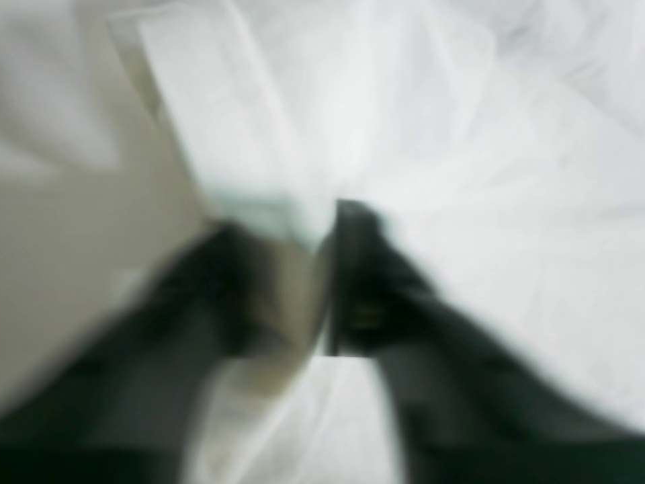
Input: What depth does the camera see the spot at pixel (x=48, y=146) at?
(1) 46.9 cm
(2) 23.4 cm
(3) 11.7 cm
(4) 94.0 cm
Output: 3
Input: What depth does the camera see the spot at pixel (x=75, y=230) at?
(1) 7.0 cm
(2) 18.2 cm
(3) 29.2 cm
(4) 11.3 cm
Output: 4
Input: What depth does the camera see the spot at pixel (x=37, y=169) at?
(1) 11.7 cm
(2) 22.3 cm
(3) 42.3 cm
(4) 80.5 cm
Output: 1
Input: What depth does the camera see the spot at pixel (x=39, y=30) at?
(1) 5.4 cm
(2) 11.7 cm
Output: 2
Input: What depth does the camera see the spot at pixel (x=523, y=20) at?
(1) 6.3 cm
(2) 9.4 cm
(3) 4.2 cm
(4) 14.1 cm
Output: 4
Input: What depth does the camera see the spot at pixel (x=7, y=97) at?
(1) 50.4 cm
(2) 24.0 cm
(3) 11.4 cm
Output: 3
